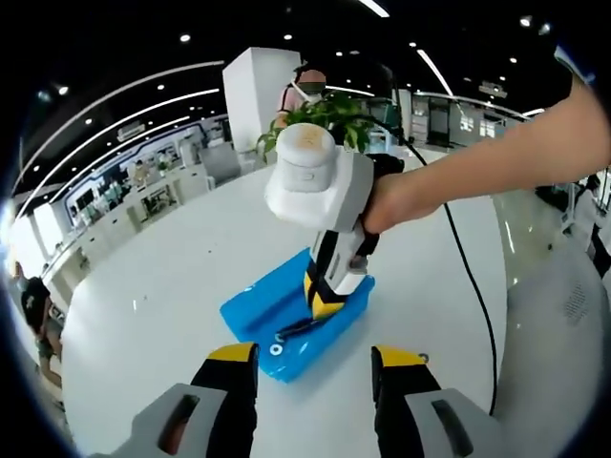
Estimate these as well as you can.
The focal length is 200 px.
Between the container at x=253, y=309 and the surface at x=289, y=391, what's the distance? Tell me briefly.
approx 123 mm

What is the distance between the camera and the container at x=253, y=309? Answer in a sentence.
It's about 263 mm away.

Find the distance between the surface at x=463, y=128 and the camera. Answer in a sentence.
The depth is 3769 mm.

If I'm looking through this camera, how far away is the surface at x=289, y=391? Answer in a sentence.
I'd say 186 mm.

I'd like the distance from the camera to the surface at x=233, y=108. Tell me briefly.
Somewhere near 2520 mm.

